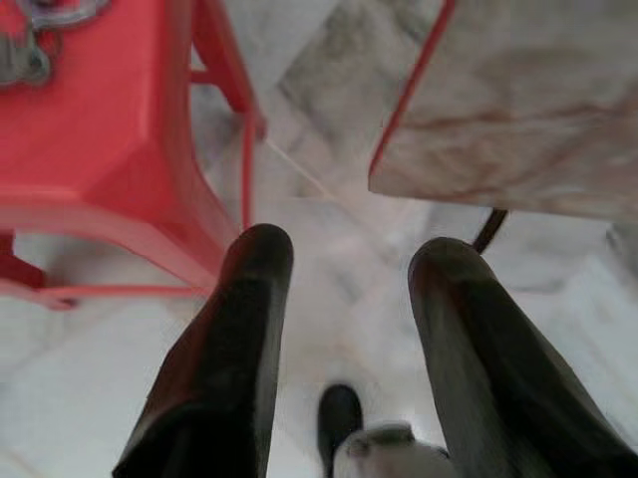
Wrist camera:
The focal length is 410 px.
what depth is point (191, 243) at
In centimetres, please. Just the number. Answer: 35.3
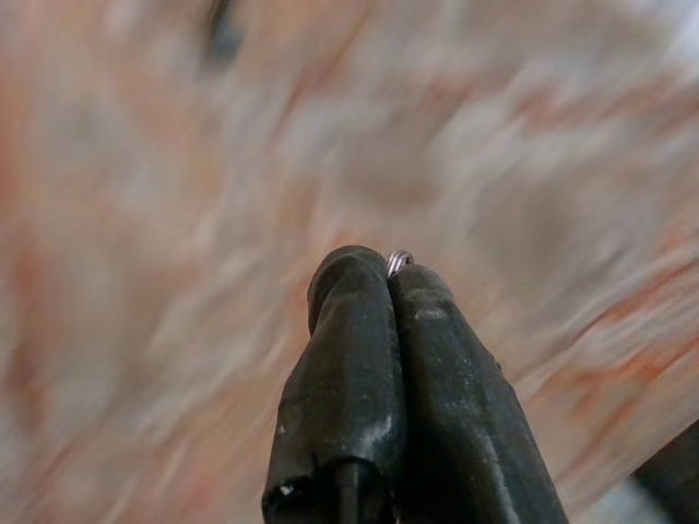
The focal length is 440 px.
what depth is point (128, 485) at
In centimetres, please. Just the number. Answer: 36.4
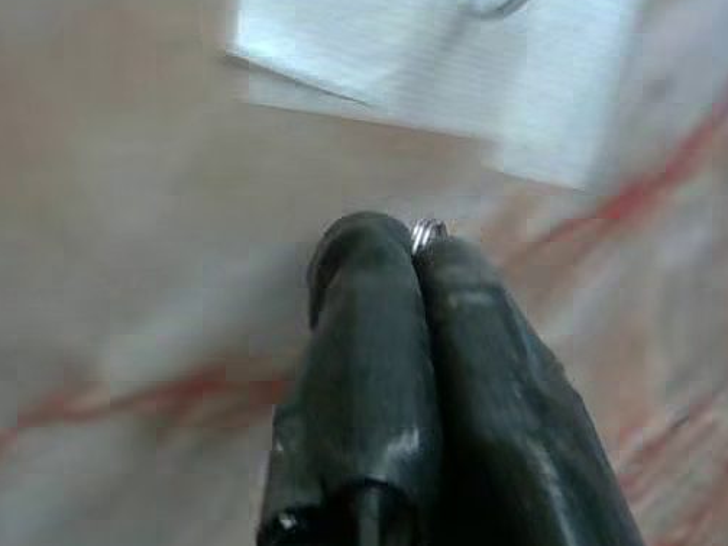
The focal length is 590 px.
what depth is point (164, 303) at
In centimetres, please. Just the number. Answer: 14.2
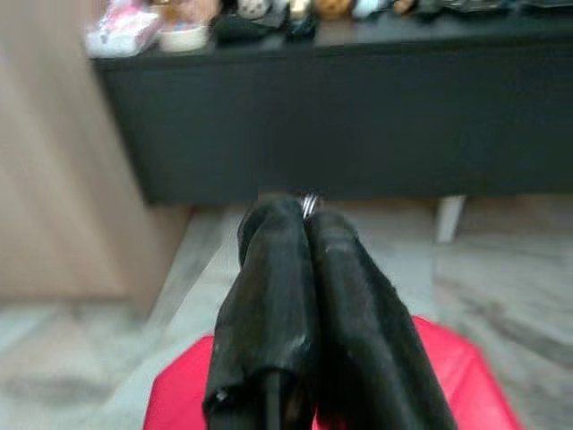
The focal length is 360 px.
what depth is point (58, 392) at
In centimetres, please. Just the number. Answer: 74.0
